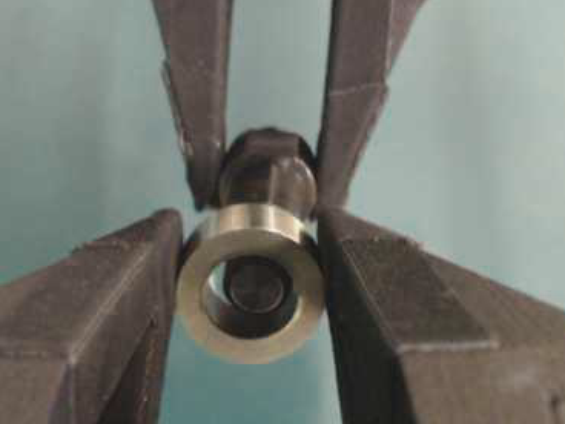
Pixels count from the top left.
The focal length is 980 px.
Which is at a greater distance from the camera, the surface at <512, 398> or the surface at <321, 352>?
the surface at <321, 352>
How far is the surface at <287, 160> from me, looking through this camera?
roughly 15.2 centimeters
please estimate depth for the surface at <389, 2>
roughly 15.1 centimeters
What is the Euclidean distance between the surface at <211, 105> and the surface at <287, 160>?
roughly 1.5 centimeters
